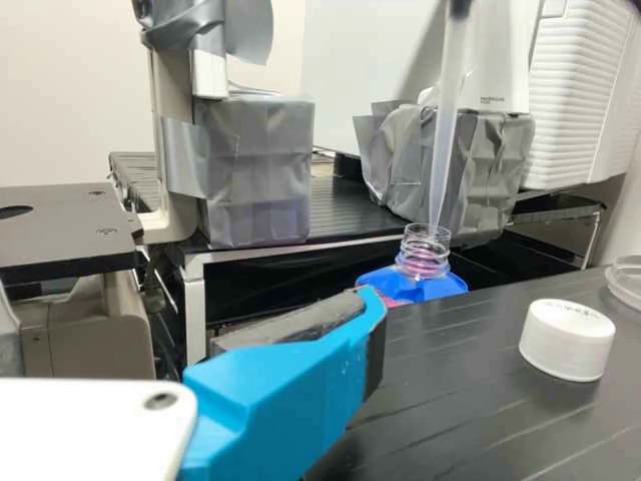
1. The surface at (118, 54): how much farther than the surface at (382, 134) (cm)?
36.1 cm
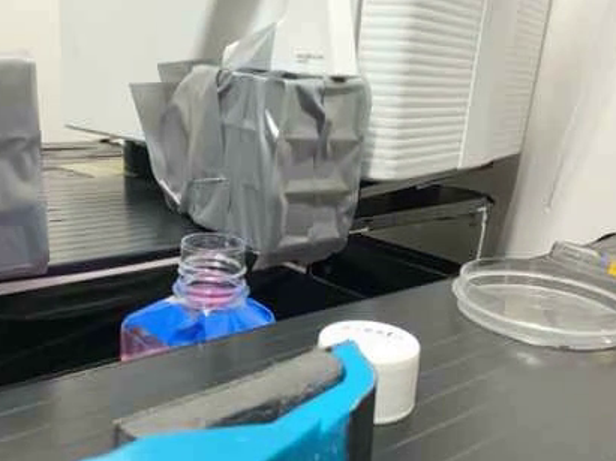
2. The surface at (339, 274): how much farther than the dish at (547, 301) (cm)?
47.4 cm
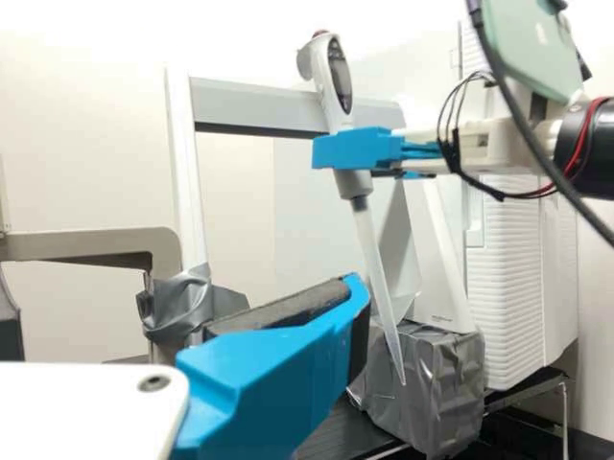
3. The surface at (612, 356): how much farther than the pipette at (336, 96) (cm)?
23.9 cm
